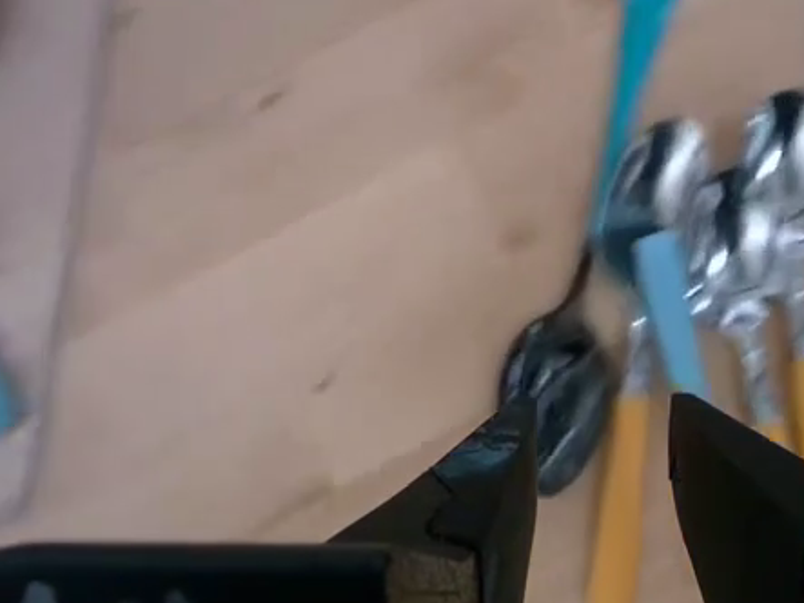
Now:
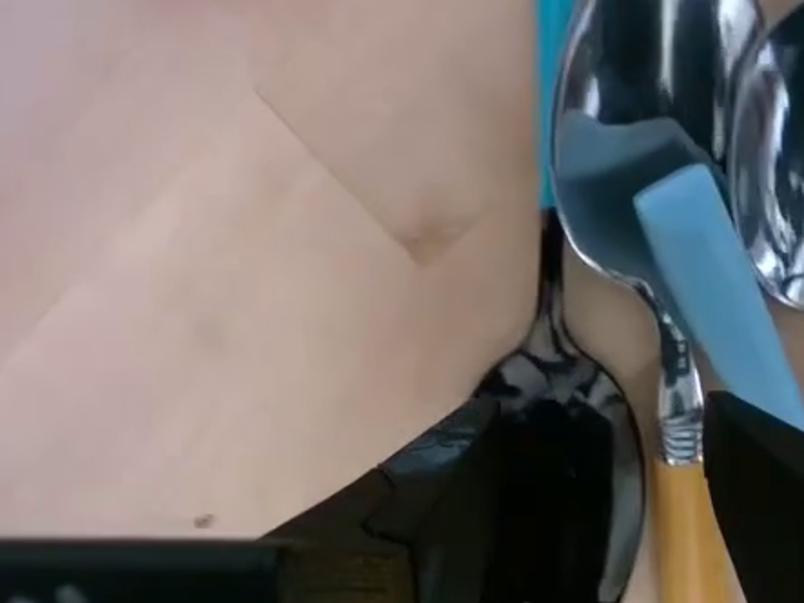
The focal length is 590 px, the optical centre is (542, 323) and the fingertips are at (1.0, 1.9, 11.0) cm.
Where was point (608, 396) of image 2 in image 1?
[594, 352]
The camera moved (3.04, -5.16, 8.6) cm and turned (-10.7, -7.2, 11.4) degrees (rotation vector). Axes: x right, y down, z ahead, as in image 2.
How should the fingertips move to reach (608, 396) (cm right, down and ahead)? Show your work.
In image 1: (594, 352)
Lens distortion: small
With the camera's turn undone = (594, 352) rotated by (10.7, 7.2, -11.4) degrees = (664, 223)
Shift in y = 223 − 396 = -173 px
Pixels from centre = 223 − 323 = -100 px
Depth = (focal length × move down − pixels from centre × move ahead) ÷ shift = (590 × (-5.16) − (-100) × 8.6) ÷ (-173) = (-3044.4 − (-860)) ÷ (-173) = -2184.4 ÷ (-173) = 12.6 cm
Right of the camera = (x − centre x) × depth ÷ focal length = (608 − 542) × 12.6 ÷ 590 = 1.4 cm
Down from the camera = (y − centre y) × depth ÷ focal length = (396 − 323) × 12.6 ÷ 590 = 1.6 cm
From the fingertips = (right, down, depth) − fingertips = (1.4, 1.6, 12.6) − (1.0, 1.9, 11.0) = (0.4, -0.3, 1.6) cm
Between the fingers? no
